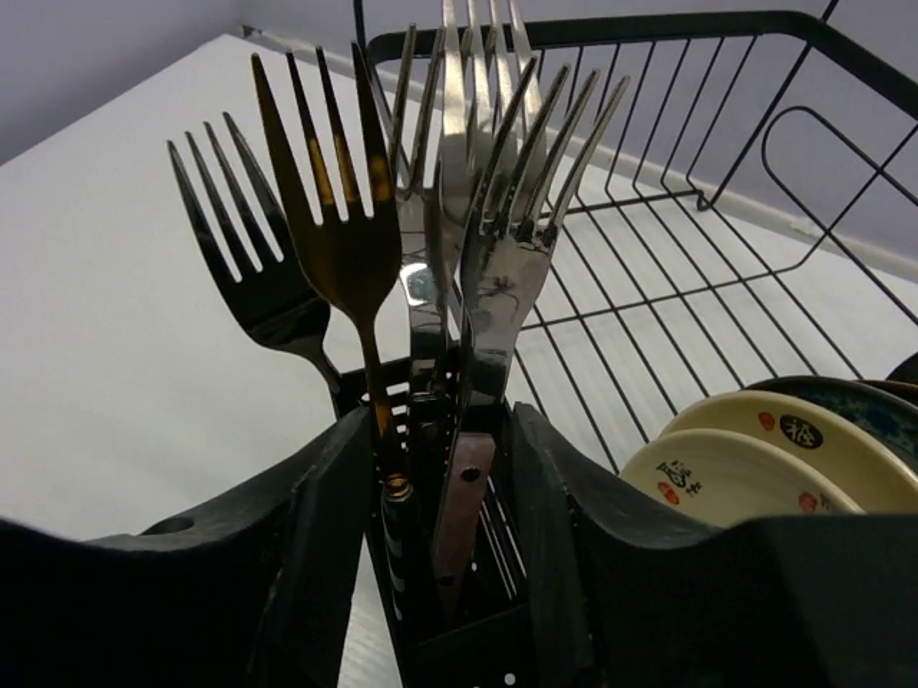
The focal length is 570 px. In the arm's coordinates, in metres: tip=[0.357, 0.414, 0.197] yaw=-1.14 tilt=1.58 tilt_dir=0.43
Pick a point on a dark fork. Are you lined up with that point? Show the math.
Dark fork: pixel (273, 301)
Going straight down, the gripper lands at: (439, 454)
Gap right in the image ≈ -0.043 m
Gap up in the image ≈ 0.016 m
Image right, in the arm's axes = (cos(yaw), sin(yaw)) = (cos(-1.14), sin(-1.14)) = (0.418, -0.909)
Image up, in the arm's axes = (-sin(yaw), cos(yaw)) = (0.909, 0.418)
Move = gap right · image right + gap up · image up = -0.043 · (0.418, -0.909) + 0.016 · (0.909, 0.418) = (-0.003, 0.046) m
Goal = tip + move = (0.357, 0.414) + (-0.003, 0.046) = (0.354, 0.460) m
Length of the move = √((-0.003)² + 0.046²) = 0.046 m
Lined up (within 0.02 m)? 0.046 ≥ 0.02, so no
